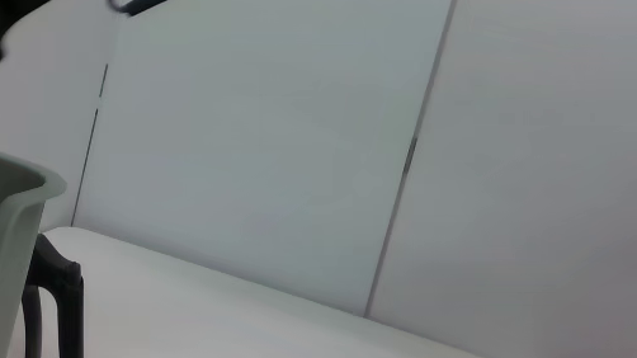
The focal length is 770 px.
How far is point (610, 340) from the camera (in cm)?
84.4
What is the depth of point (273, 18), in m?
0.933
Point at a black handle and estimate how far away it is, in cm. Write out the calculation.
Position in the image: (51, 272)
Opposite edges: (24, 320), (83, 319)
Span in the image = √((83 - 24)² + (320 - 319)²) = 59 px
Actual span ≈ 4.0 cm
Distance = focal length × actual span / span in the image = 770 × 4.0 / 59 = 52.2 cm
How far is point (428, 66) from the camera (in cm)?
88.6
